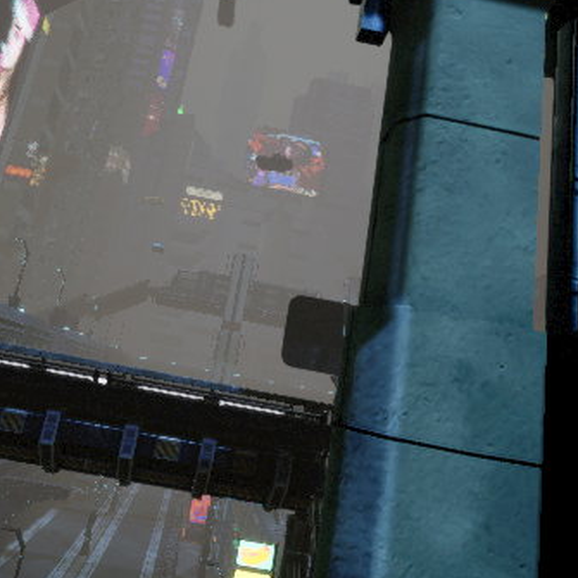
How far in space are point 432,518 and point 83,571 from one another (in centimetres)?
3738

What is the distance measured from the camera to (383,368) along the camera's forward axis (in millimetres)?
2887

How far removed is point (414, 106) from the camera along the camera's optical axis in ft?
10.5

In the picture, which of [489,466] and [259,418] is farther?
[259,418]

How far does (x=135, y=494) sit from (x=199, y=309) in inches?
824

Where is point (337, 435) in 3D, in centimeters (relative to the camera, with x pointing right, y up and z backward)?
(25, -78, -314)

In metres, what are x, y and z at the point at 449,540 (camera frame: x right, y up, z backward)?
(0.73, -1.14, -2.74)

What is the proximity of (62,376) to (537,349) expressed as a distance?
26.9ft

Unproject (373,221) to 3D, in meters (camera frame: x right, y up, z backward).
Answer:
(0.50, 0.43, -3.40)

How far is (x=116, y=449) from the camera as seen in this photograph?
373 inches

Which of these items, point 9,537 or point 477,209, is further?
point 9,537

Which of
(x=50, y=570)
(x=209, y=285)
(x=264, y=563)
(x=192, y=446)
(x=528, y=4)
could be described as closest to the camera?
(x=528, y=4)

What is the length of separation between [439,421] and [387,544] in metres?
0.61

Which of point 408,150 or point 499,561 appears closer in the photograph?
point 499,561

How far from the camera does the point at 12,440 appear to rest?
945cm

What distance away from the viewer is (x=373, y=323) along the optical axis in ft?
9.83

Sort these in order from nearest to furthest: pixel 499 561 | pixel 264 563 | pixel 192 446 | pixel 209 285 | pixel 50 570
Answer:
1. pixel 499 561
2. pixel 192 446
3. pixel 264 563
4. pixel 50 570
5. pixel 209 285

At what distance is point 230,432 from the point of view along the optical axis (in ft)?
32.2

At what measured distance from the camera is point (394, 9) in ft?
11.9

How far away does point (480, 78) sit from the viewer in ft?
10.6

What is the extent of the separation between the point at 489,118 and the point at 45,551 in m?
40.9

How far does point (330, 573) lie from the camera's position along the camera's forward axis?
9.29ft

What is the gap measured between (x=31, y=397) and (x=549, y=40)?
358 inches
